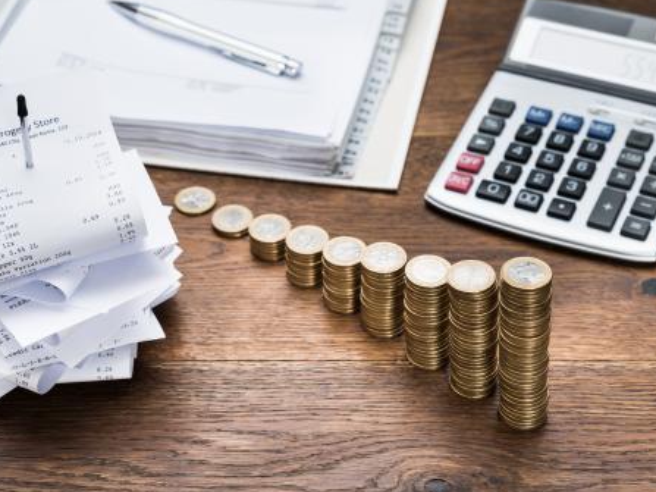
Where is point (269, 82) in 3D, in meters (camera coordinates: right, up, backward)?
(-0.05, 0.13, -1.05)

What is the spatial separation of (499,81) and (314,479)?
40cm

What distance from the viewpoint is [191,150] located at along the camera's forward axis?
1035 mm

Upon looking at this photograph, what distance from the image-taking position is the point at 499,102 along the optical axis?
102 centimetres

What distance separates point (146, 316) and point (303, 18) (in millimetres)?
372

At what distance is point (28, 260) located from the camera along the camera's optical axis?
2.61 ft

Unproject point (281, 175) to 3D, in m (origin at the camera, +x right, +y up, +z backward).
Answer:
(-0.04, 0.06, -1.01)

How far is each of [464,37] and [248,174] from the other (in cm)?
26

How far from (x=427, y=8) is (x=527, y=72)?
17 centimetres

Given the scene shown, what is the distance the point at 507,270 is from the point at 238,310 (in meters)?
0.23

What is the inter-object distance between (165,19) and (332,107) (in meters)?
0.19

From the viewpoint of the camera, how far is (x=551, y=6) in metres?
1.07

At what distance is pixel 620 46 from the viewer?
104 cm

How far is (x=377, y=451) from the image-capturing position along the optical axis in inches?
31.8

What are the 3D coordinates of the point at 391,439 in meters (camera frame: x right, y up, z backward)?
(0.04, -0.12, -0.82)

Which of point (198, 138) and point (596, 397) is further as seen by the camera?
point (198, 138)

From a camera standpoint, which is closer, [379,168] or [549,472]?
[549,472]

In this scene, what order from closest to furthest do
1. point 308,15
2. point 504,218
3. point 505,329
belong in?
point 505,329, point 504,218, point 308,15

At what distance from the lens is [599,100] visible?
102 cm

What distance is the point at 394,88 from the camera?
1.09 meters

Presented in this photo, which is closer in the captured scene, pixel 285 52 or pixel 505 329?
pixel 505 329

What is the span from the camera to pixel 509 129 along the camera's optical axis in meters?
1.00

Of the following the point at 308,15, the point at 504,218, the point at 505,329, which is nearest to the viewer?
the point at 505,329
